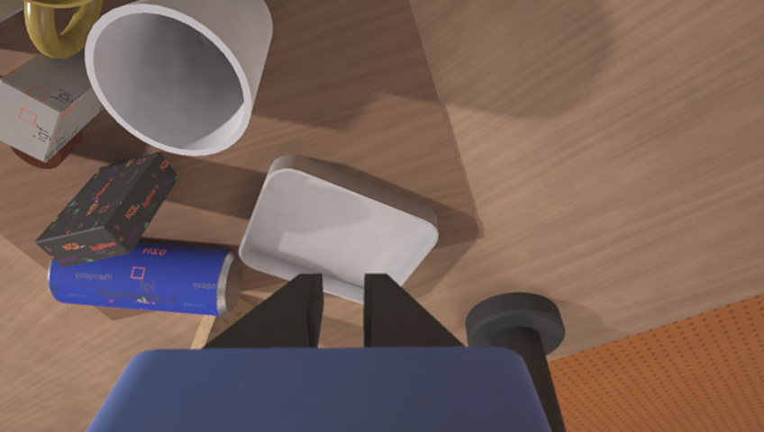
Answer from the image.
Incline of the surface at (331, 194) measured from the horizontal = 0 degrees
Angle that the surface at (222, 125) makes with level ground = 83 degrees
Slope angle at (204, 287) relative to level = 42 degrees
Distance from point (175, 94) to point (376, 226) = 0.172 m
